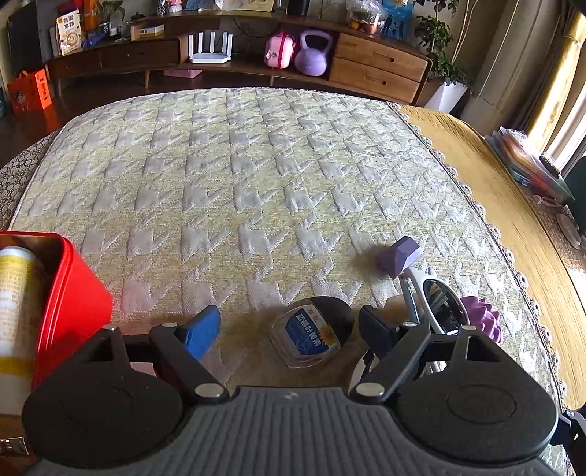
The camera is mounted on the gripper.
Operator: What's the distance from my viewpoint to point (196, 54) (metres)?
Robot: 1.250 metres.
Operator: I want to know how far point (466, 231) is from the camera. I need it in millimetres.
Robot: 246 millimetres.
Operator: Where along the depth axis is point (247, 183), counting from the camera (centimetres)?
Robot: 23.4 centimetres.
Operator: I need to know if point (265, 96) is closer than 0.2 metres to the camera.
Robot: Nope.
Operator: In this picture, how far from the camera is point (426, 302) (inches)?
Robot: 5.1 inches.
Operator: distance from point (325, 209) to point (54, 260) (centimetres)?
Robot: 20.7 centimetres.
